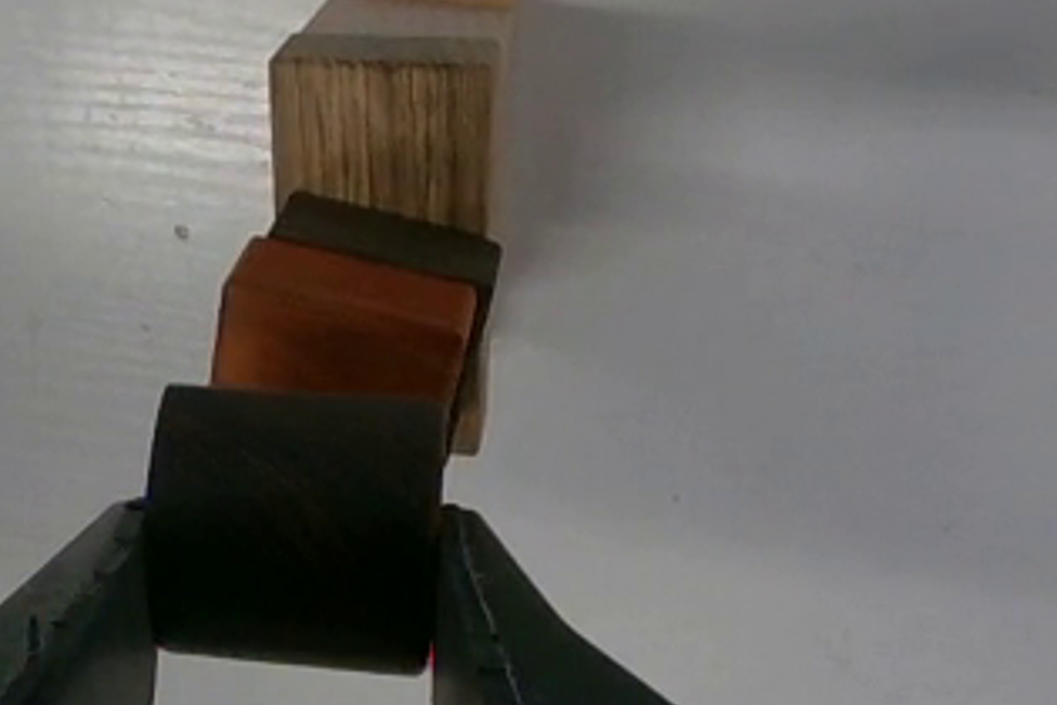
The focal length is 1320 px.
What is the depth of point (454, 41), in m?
0.18
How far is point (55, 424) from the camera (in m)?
0.28
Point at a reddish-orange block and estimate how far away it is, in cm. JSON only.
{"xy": [310, 317], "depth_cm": 15.8}
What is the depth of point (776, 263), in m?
0.23
